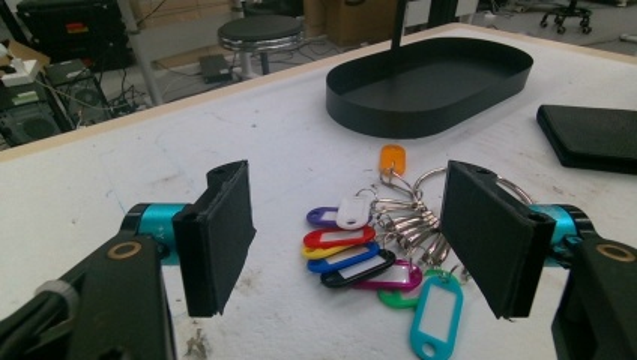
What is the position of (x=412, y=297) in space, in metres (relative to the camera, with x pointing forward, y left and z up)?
(0.185, -0.053, -0.067)

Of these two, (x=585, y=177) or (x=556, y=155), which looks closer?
(x=585, y=177)

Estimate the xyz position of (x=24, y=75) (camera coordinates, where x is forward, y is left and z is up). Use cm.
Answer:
(119.6, 108.5, 38.5)

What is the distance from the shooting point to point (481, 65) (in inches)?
18.87

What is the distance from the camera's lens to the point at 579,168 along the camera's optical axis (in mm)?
279

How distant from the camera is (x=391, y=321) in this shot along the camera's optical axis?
0.177 metres

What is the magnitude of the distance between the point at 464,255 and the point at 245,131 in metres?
0.284

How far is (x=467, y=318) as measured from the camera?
0.177 metres

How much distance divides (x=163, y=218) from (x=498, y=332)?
17.6cm

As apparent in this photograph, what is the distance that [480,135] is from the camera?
324mm

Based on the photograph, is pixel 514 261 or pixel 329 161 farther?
pixel 329 161

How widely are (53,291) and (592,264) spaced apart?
10.5cm

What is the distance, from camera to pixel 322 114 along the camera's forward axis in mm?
368

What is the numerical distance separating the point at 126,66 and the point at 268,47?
1761 mm

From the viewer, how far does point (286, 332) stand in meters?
0.174

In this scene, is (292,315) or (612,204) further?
(612,204)

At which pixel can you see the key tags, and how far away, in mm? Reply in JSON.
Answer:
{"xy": [370, 264], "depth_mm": 195}

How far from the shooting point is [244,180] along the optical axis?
0.338ft
